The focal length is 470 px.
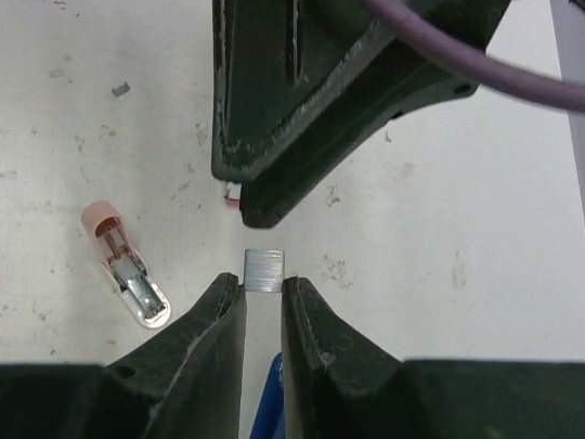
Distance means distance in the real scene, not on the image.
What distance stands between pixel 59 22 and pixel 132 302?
0.235m

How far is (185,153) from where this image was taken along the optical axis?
0.396 m

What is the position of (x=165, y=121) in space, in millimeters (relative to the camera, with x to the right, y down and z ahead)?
(-108, -82, 394)

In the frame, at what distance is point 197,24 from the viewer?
1.397ft

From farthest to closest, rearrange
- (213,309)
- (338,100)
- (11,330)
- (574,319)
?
1. (574,319)
2. (11,330)
3. (338,100)
4. (213,309)

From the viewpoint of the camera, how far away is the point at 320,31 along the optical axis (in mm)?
142

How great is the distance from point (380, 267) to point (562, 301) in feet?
0.811

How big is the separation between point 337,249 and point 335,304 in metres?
0.050

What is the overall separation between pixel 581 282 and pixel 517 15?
1.129ft

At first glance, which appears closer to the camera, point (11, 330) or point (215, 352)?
point (215, 352)

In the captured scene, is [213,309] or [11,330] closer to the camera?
[213,309]

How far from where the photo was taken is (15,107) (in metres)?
0.348

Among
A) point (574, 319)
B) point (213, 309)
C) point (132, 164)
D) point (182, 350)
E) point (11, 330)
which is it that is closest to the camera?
point (182, 350)

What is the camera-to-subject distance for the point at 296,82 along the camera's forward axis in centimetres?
14.0

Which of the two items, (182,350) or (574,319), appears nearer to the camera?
(182,350)

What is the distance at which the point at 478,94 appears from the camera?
0.558 meters

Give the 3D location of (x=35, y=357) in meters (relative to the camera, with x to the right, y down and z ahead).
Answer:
(-0.182, 0.097, 0.320)

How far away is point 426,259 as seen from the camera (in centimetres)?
47.8

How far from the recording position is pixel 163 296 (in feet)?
1.193

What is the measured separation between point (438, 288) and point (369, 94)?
1.087 ft

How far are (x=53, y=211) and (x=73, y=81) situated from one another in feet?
0.353

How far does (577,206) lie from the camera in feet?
1.933

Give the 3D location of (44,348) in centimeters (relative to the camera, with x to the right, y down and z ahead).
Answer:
(-17.6, 9.2, 32.3)
